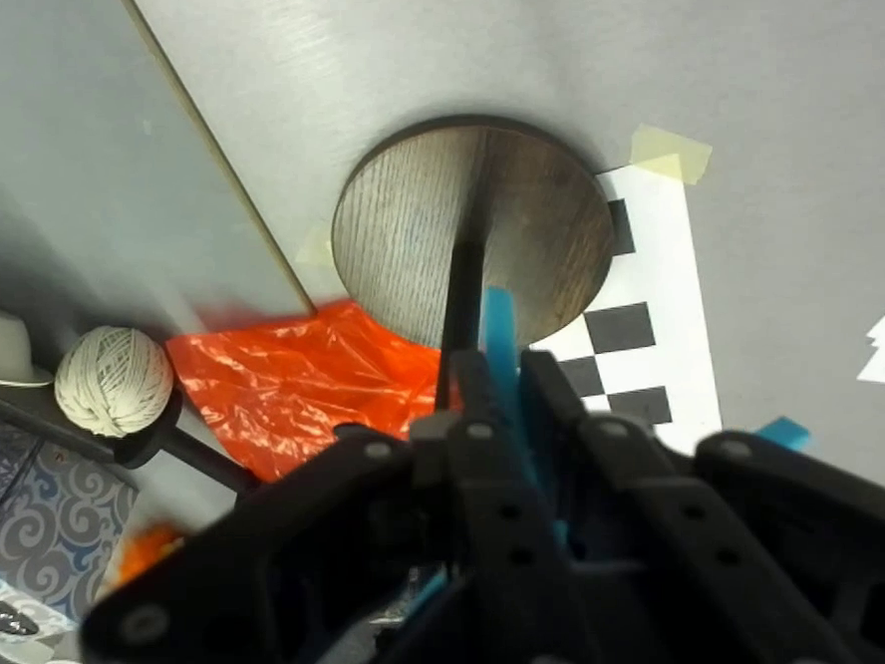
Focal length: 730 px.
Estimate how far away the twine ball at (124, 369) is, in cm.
52.4
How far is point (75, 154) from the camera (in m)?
0.456
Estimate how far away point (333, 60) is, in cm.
38.9
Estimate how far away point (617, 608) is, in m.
0.089
